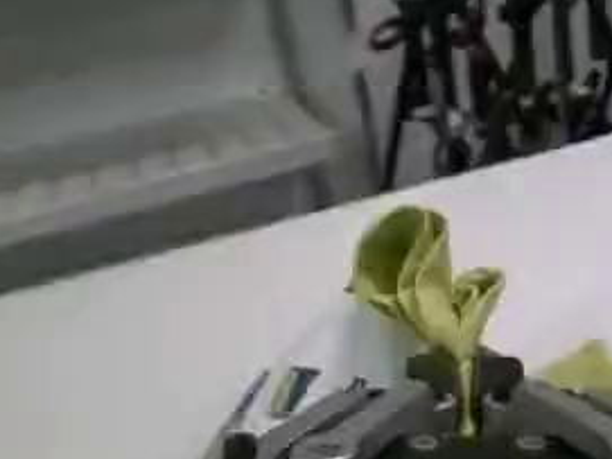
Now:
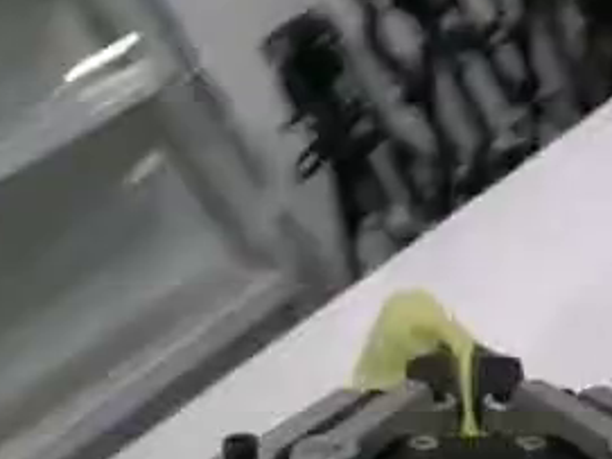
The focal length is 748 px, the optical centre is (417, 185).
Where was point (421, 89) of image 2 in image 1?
[524, 7]
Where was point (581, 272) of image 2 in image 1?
out of view
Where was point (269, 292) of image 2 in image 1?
[320, 146]
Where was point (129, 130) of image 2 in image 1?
out of view
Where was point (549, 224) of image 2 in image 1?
out of view
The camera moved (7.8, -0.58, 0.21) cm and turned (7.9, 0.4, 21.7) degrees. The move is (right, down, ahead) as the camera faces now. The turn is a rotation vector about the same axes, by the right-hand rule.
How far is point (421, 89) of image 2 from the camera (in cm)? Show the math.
In image 1: (524, 7)
Lens distortion: small
Without the rotation = (524, 7) rotated by (-7.9, -0.4, -21.7) degrees = (464, 86)
Disparity in x = 464 - 421 = 43 px
Pixels from centre = 464 - 417 = 47 px
Depth = (focal length · move right - pixels from centre · move ahead) / disparity = (748 · 7.8 - 47 · 0.21) / 43 = (5834.4 - 9.87) / 43 = 5824.53 / 43 = 135.5 cm
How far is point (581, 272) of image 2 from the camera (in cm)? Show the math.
In image 1: out of view, so can't triangulate
Estimated depth ≈ 46.6 cm
